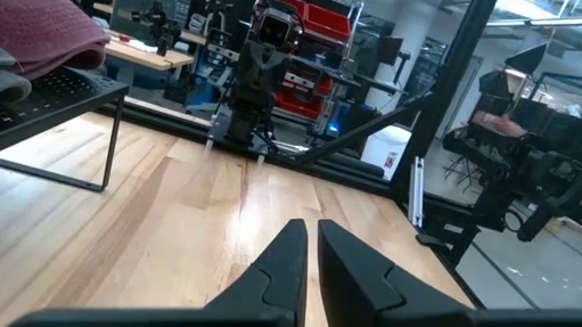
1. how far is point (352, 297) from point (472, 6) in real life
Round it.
79 cm
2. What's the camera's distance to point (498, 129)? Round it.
89 cm
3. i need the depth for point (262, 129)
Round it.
80 cm
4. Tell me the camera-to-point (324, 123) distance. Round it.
470 cm
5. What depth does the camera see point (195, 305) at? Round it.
33 cm
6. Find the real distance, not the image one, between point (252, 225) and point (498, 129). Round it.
69 cm
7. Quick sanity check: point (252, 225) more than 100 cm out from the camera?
No
